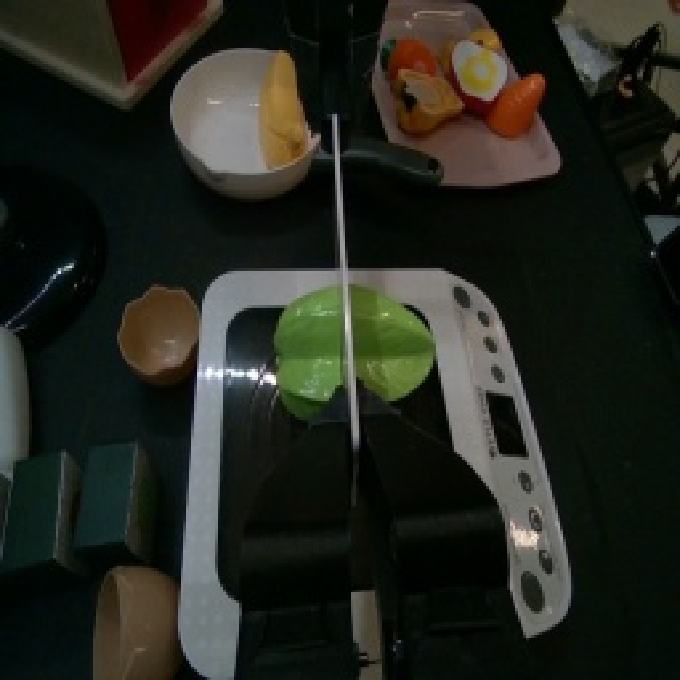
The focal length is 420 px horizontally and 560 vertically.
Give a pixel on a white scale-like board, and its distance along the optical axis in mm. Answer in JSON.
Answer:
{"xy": [492, 359], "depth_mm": 221}

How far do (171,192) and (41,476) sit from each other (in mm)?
162

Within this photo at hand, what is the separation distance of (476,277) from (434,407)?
0.306 feet

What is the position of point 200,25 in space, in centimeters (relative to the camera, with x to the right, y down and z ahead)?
(-11.9, -20.2, 34.9)

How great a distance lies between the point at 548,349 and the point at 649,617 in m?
0.11

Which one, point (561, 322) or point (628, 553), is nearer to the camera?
point (628, 553)

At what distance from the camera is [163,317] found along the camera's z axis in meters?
0.22

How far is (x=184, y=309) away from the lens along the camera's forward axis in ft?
0.72

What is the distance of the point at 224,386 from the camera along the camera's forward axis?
0.20 m

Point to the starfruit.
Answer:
[354,346]

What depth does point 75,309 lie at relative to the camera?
9.17 inches

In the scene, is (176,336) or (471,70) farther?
(471,70)

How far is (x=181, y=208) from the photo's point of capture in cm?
27.2

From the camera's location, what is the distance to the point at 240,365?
201 millimetres

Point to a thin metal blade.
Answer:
(341, 240)

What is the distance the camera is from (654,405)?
23.8 cm

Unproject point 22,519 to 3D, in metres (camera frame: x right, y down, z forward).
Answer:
(-0.121, 0.050, 0.157)

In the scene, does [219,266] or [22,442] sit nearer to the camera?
[22,442]

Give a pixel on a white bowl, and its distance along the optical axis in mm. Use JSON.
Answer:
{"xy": [213, 120], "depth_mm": 303}

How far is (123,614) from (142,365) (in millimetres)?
94

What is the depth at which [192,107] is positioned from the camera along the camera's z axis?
0.965 feet
